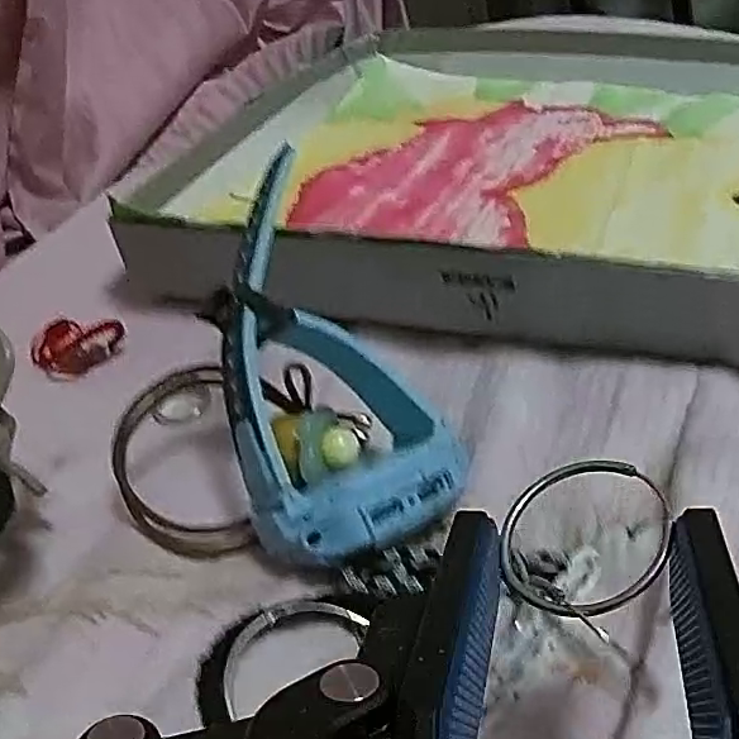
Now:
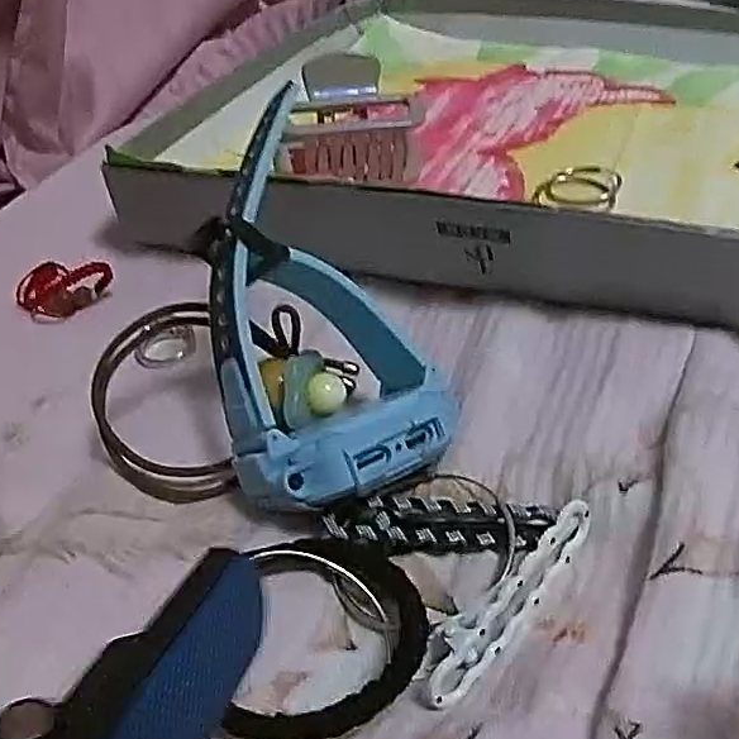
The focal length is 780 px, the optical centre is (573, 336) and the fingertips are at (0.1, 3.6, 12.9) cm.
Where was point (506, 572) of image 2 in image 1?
[520, 618]
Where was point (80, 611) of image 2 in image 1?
[107, 671]
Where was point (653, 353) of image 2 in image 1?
[657, 395]
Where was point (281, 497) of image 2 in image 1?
[300, 554]
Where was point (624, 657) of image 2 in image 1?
[636, 698]
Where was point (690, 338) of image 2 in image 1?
[693, 378]
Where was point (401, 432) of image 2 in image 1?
[413, 484]
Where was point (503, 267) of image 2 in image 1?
[508, 314]
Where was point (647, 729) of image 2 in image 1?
out of view
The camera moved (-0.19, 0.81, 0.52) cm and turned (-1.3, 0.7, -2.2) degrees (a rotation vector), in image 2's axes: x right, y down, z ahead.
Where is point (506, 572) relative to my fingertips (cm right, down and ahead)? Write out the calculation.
In image 1: (520, 618)
Lens distortion: too large to triangulate
Depth ≈ 16.8 cm
Right of the camera ≈ -1.5 cm
Down from the camera ≈ 5.3 cm
Offset = (right, down, depth) − fingertips = (-1.5, 5.3, 16.8) − (0.1, 3.6, 12.9) = (-1.6, 1.7, 3.9) cm
Between the fingers? no
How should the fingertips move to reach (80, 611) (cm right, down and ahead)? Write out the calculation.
In image 1: (107, 671)
Lens distortion: too large to triangulate
Depth ≈ 13.9 cm
Right of the camera ≈ -10.9 cm
Down from the camera ≈ 6.1 cm
Offset = (right, down, depth) − fingertips = (-10.9, 6.1, 13.9) − (0.1, 3.6, 12.9) = (-11.0, 2.5, 1.0) cm
Between the fingers? no
